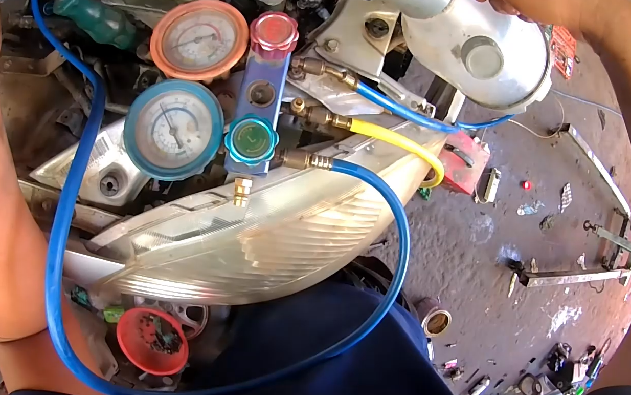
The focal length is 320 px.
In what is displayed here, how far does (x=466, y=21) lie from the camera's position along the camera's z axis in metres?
0.23

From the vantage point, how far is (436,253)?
1.57 metres

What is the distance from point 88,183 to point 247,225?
16.6 centimetres

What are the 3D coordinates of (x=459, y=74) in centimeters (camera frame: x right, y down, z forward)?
(15.0, -12.9, 28.4)

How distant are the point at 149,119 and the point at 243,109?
8.0cm

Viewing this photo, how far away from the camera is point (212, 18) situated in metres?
0.23

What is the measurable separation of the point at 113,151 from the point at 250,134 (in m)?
0.15

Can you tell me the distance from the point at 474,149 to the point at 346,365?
118.4 cm

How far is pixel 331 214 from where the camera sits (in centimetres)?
29.4

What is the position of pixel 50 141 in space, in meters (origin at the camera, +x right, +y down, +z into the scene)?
(-0.390, -0.092, 0.337)

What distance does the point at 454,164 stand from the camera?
4.092ft

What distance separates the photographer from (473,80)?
0.953 feet

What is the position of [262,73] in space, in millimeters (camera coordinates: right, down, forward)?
(-41, -100, 237)

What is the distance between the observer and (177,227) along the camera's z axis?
0.836 ft

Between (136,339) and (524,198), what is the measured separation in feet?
7.38

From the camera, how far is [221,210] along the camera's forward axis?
27.1 centimetres

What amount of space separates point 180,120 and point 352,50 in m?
0.18

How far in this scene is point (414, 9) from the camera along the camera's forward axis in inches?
8.99
